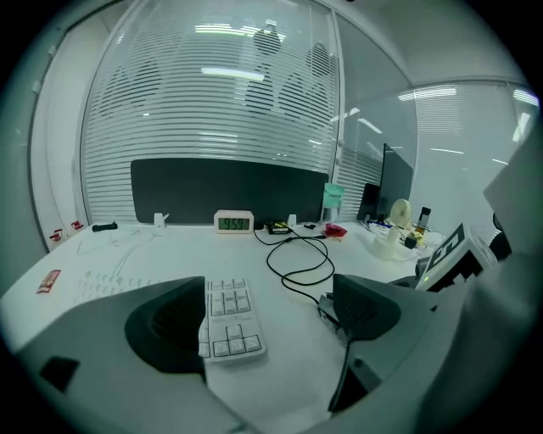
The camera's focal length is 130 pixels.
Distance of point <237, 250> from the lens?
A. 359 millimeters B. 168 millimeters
A
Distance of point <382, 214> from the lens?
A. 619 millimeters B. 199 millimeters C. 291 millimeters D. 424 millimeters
A
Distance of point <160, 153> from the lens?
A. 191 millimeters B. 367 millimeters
B
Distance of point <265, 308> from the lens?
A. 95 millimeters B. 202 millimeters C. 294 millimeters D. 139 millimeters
B
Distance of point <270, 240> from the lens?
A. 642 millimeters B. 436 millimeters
B
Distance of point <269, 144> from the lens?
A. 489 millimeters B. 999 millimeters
A
